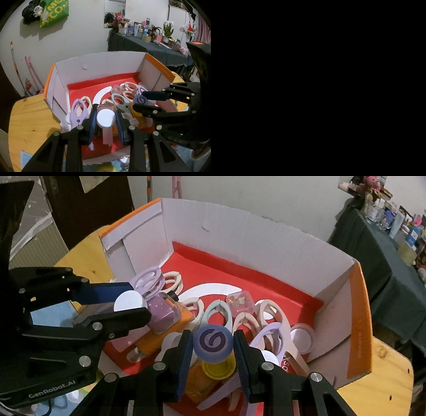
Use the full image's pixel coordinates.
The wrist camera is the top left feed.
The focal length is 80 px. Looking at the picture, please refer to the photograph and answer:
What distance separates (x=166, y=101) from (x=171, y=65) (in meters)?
0.842

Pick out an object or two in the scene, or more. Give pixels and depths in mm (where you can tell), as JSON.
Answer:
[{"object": "open cardboard box", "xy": [100, 63], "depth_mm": 212}, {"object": "wooden table", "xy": [30, 116]}, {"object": "silver cap", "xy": [105, 118], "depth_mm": 112}]

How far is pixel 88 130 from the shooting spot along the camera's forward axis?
0.076 metres

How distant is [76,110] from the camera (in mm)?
167

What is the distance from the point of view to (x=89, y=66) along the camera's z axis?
20.7 centimetres

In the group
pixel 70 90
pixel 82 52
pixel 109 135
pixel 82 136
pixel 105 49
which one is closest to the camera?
pixel 82 136

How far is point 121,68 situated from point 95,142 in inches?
8.69

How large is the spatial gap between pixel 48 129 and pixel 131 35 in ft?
3.629

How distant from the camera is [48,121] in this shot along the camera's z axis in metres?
0.178

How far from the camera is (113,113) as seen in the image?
0.117m

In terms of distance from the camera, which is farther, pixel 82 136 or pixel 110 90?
pixel 110 90

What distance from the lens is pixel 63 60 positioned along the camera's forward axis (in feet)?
0.540

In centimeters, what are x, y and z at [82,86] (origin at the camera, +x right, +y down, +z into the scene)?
(-7.1, -1.7, 24.2)

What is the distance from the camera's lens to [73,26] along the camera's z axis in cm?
65.6

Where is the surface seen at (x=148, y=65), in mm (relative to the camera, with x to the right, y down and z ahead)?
(142, -87, 231)

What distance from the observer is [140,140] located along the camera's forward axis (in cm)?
5.8

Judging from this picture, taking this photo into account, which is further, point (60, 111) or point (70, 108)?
point (70, 108)

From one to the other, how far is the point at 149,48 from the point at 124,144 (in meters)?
0.640
